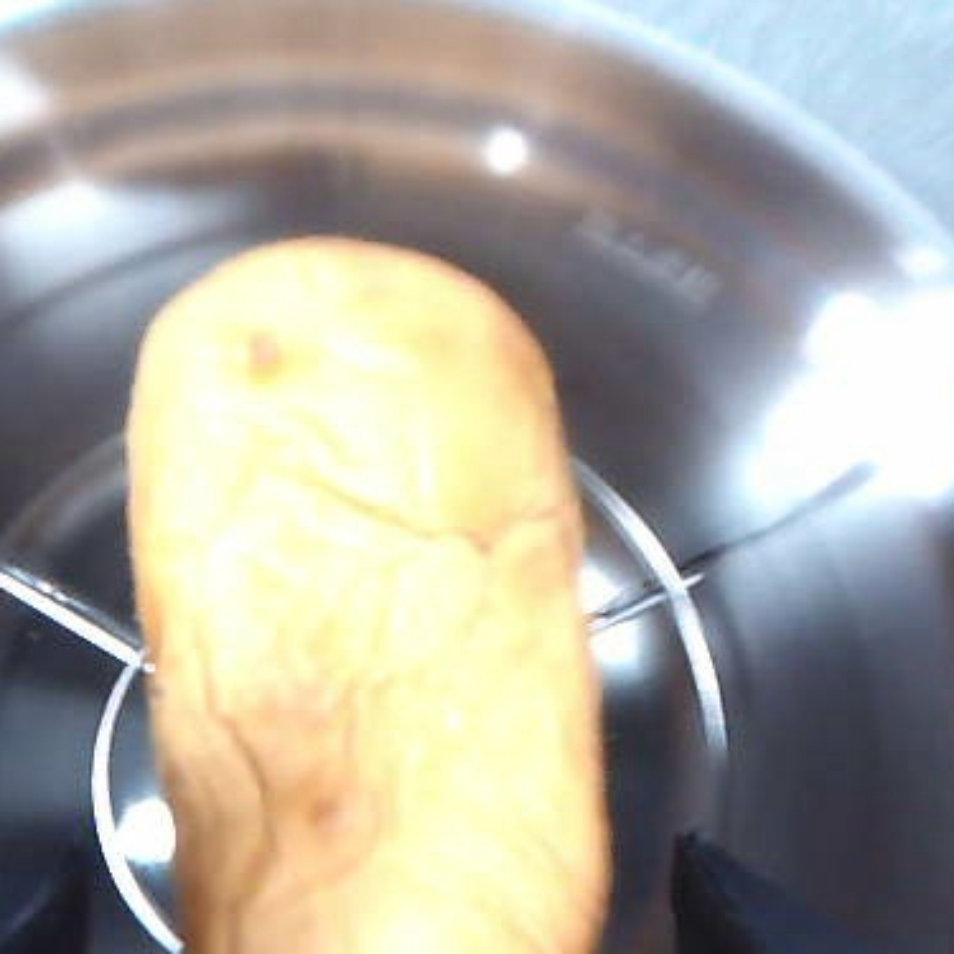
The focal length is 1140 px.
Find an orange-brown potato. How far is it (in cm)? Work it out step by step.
Pixel: (365, 670)
Edge pixels: (149, 696), (589, 647)
Size in the image = √((589 - 149)² + (696 - 647)²) = 443 px
Real size ≈ 4.4 cm
Distance from the camera = focal length × real size / size in the image = 1140 × 4.4 / 443 = 11.3 cm
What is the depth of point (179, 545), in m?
0.11
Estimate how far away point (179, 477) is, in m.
0.11
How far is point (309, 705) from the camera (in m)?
0.11
